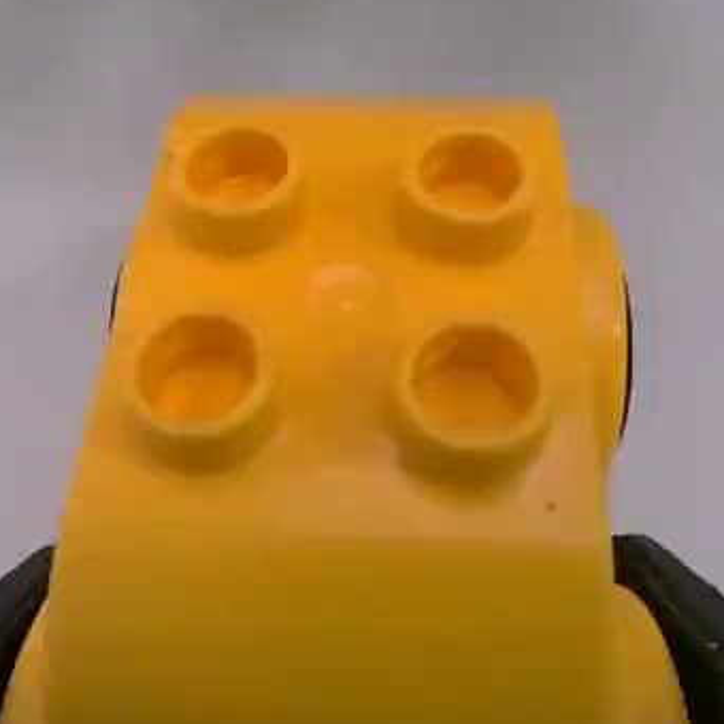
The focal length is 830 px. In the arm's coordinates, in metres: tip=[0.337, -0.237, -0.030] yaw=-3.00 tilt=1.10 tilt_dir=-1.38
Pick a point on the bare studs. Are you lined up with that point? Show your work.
Bare studs: pixel (473, 388)
Spot straight below the gripper: (344, 586)
Gap right in the picture ~ 0.014 m
Gap up in the picture ~ 0.006 m
Picture right, in the arm's axes = (cos(yaw), sin(yaw)) = (cos(-3.00), sin(-3.00)) = (-0.990, -0.141)
Picture up, in the arm's axes = (-sin(yaw), cos(yaw)) = (0.141, -0.990)
Move = gap right * picture right + gap up * picture up = 0.014 * (-0.990, -0.141) + 0.006 * (0.141, -0.990) = (-0.013, -0.008) m
Goal = tip + move = (0.337, -0.237) + (-0.013, -0.008) = (0.324, -0.245) m
Length of the move = sqrt((-0.013)**2 + (-0.008)**2) = 0.015 m
Lined up (within 0.02 m)? 0.015 < 0.02, so yes
